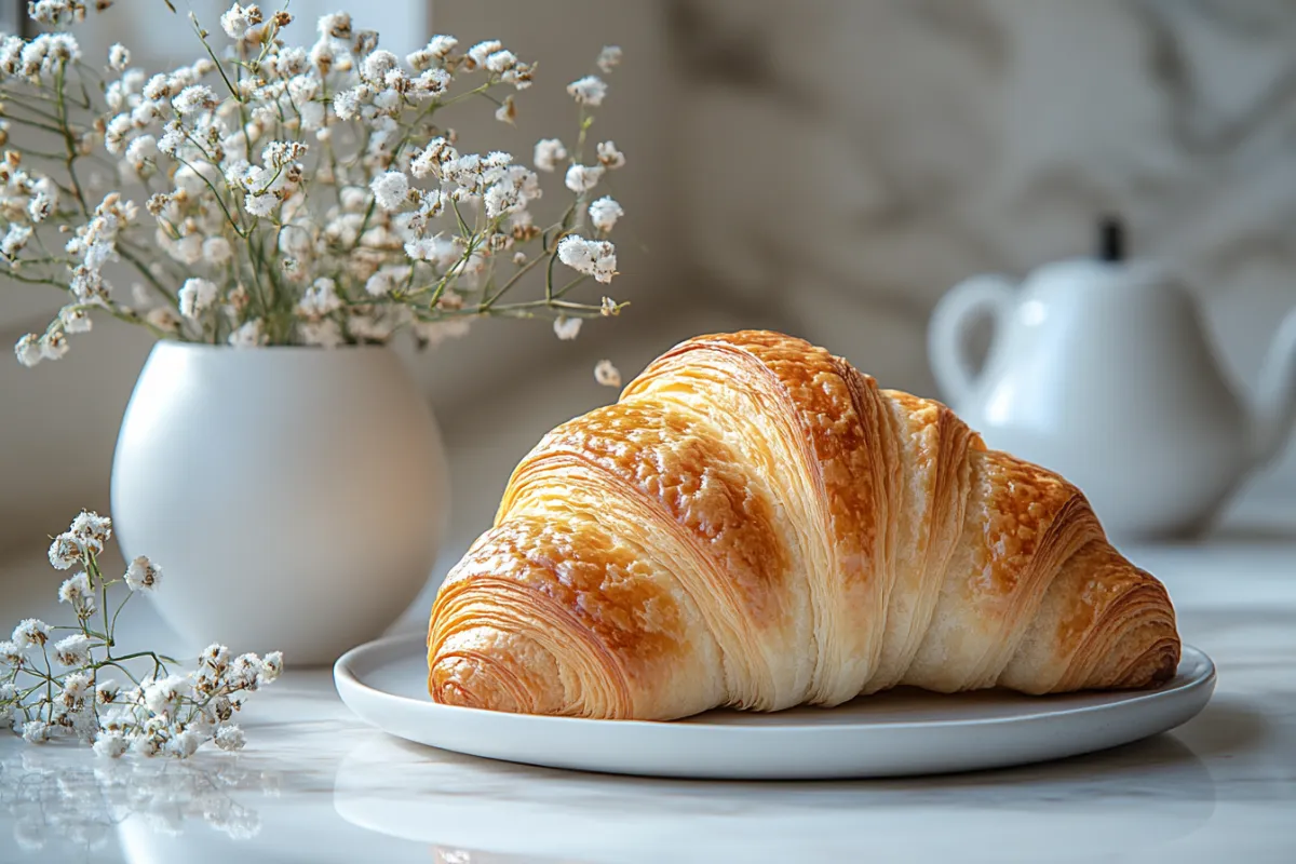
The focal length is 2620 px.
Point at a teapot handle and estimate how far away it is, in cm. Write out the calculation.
Position in the image: (957, 331)
Edge pixels: (941, 391), (987, 274)
Size in the image = √((987 − 941)² + (391 − 274)²) = 126 px
Actual size ≈ 5.1 cm
Depth = focal length × actual size / size in the image = 2620 × 5.1 / 126 = 106.0 cm
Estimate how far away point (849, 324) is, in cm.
132.0
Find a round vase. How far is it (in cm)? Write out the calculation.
Position in the image: (279, 495)
Edge pixels: (123, 428), (434, 559)
Size in the image = √((434 − 123)² + (559 − 428)²) = 337 px
Actual size ≈ 9.1 cm
Depth = focal length × actual size / size in the image = 2620 × 9.1 / 337 = 70.7 cm
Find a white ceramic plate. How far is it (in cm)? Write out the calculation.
Position in the image: (780, 733)
Edge pixels: (339, 694), (1195, 714)
Size in the image = √((1195 − 339)² + (714 − 694)²) = 856 px
Actual size ≈ 19.2 cm
Depth = focal length × actual size / size in the image = 2620 × 19.2 / 856 = 58.8 cm
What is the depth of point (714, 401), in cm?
64.8
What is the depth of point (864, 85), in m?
1.317
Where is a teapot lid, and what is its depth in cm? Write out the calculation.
Position in the image: (1108, 264)
Edge pixels: (1031, 274), (1175, 268)
Size in the image = √((1175 − 1031)² + (274 − 268)²) = 144 px
Actual size ≈ 5.7 cm
Depth = focal length × actual size / size in the image = 2620 × 5.7 / 144 = 103.7 cm
